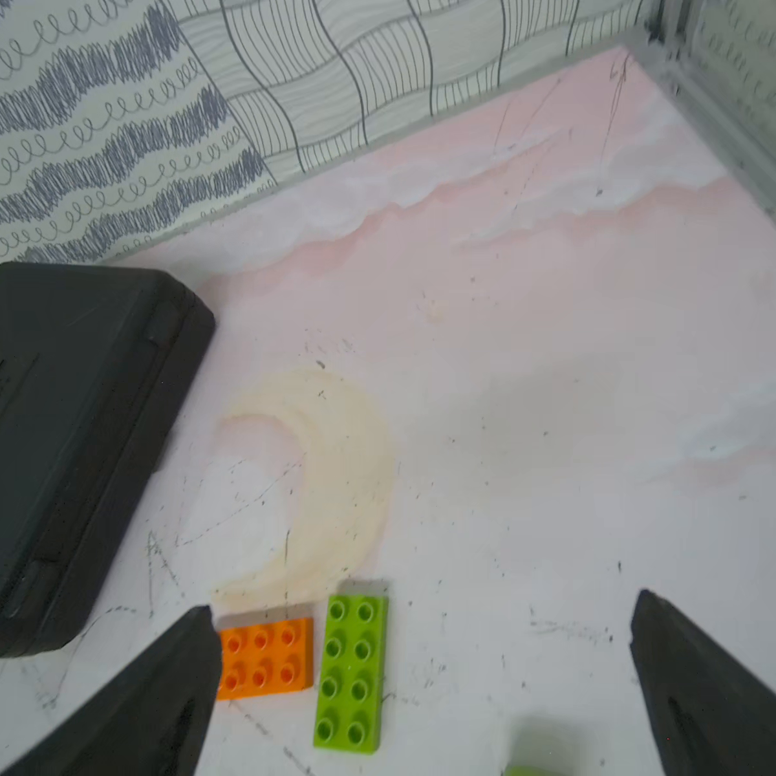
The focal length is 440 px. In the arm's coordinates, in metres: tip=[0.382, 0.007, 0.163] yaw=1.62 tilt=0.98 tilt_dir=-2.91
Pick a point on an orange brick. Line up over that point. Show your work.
Orange brick: at (266, 664)
Spot straight below the gripper: (496, 631)
Error right in the picture: about -0.122 m
Error up in the picture: about -0.017 m
Picture right, in the arm's axes = (cos(yaw), sin(yaw)) = (cos(1.62), sin(1.62)) = (-0.049, 0.999)
Picture up, in the arm's axes = (-sin(yaw), cos(yaw)) = (-0.999, -0.049)
Move = error right * picture right + error up * picture up = -0.122 * (-0.049, 0.999) + (-0.017) * (-0.999, -0.049) = (0.023, -0.121) m
New position = tip + move = (0.382, 0.007) + (0.023, -0.121) = (0.405, -0.114) m
Length of the move = sqrt(0.023^2 + (-0.121)^2) = 0.123 m
Lined up already (within 0.02 m)? 0.123 >= 0.02, so no
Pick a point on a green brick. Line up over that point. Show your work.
Green brick: at (352, 661)
Spot straight below the gripper: (496, 631)
Error right in the picture: about -0.073 m
Error up in the picture: about -0.013 m
Picture right, in the arm's axes = (cos(yaw), sin(yaw)) = (cos(1.62), sin(1.62)) = (-0.049, 0.999)
Picture up, in the arm's axes = (-sin(yaw), cos(yaw)) = (-0.999, -0.049)
Move = error right * picture right + error up * picture up = -0.073 * (-0.049, 0.999) + (-0.013) * (-0.999, -0.049) = (0.017, -0.072) m
New position = tip + move = (0.382, 0.007) + (0.017, -0.072) = (0.399, -0.065) m
Length of the move = sqrt(0.017^2 + (-0.072)^2) = 0.074 m
Lined up already (within 0.02 m)? 0.074 >= 0.02, so no
